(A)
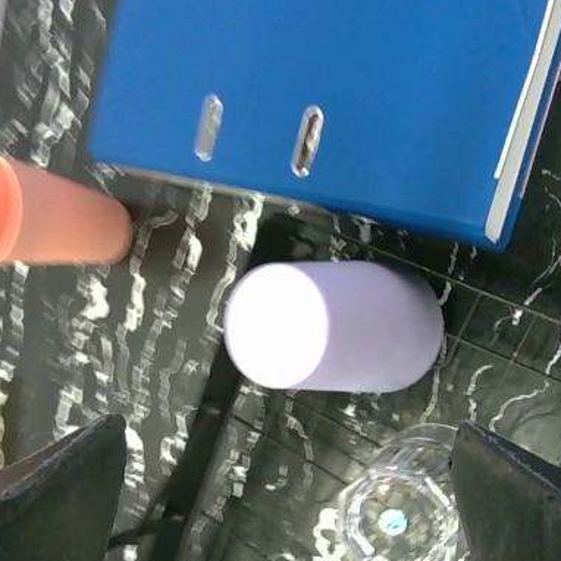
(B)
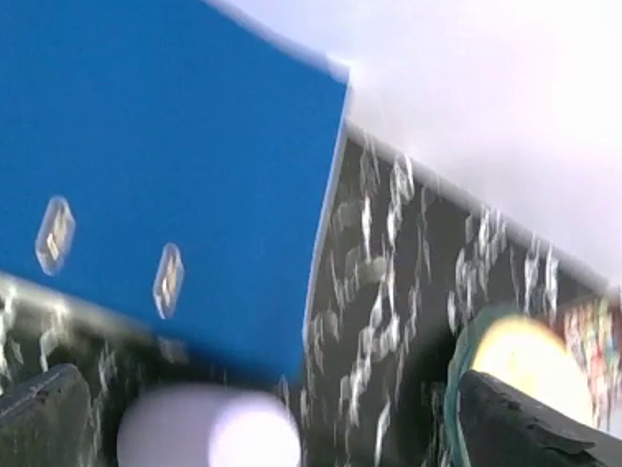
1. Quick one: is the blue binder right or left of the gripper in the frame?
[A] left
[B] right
[A]
